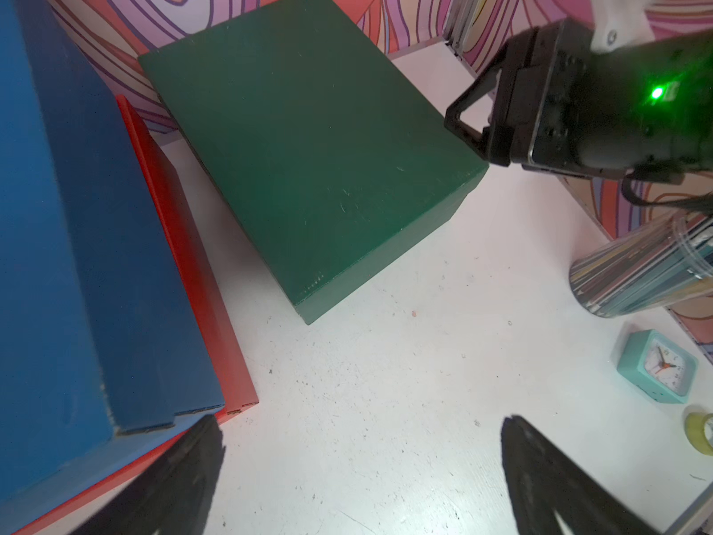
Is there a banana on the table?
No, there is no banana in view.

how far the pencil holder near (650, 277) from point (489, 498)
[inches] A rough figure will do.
About 11 in apart.

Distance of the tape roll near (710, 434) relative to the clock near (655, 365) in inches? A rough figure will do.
My estimate is 3 in.

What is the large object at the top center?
A dark green box

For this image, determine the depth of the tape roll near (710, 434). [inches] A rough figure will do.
13 in.

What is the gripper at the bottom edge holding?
It isn't holding anything.

